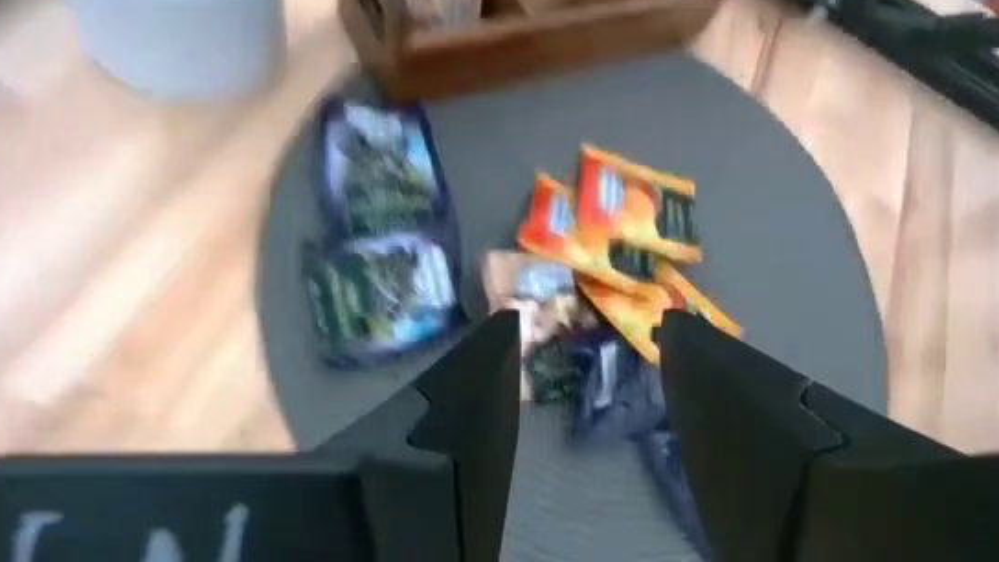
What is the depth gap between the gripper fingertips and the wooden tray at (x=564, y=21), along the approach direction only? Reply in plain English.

The wooden tray: 266 mm.

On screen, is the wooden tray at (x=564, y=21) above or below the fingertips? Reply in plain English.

The wooden tray at (x=564, y=21) appears above the fingertips in the shot.

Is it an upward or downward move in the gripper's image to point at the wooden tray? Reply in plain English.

In the picture, up.

